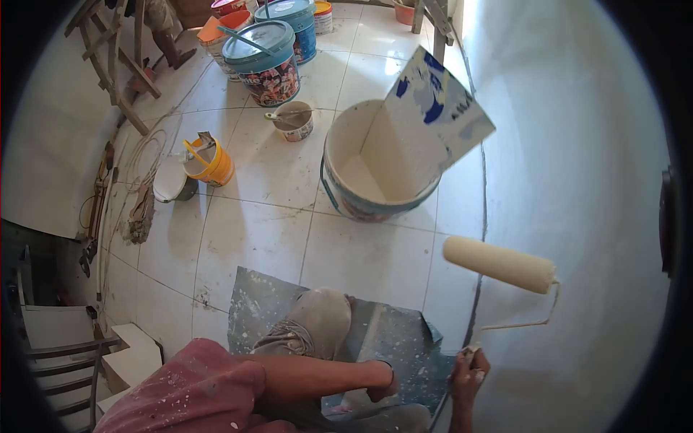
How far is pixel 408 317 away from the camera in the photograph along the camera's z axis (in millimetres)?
804

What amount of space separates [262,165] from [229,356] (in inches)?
34.05

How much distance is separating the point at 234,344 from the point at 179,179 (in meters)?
0.771

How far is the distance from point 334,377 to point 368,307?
54.6 centimetres

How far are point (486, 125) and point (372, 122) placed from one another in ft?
1.262

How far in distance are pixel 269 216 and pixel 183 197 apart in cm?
50.8

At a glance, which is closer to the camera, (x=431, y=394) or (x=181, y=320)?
(x=431, y=394)

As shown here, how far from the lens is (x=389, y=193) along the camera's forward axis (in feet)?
2.502

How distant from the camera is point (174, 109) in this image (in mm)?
1096

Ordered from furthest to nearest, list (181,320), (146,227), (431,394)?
(146,227)
(181,320)
(431,394)

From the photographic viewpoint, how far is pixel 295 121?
0.923m

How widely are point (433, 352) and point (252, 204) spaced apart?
1020 millimetres

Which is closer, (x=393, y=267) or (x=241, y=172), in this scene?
(x=393, y=267)

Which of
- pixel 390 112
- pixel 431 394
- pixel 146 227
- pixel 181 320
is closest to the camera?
pixel 390 112

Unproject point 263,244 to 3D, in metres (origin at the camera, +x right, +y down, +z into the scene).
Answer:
(-0.315, 0.092, 0.884)

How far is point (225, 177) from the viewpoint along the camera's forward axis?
88.8 cm

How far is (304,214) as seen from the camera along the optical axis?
2.925ft

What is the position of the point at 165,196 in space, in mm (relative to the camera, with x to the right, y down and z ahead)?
(-797, -122, 781)

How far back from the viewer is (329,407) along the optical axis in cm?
75.2

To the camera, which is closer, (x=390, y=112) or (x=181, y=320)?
(x=390, y=112)

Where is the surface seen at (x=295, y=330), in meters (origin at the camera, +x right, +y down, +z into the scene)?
(-0.075, 0.185, 0.346)

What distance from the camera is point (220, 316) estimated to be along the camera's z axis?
2.740 feet

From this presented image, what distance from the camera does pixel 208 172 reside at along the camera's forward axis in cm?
77.8
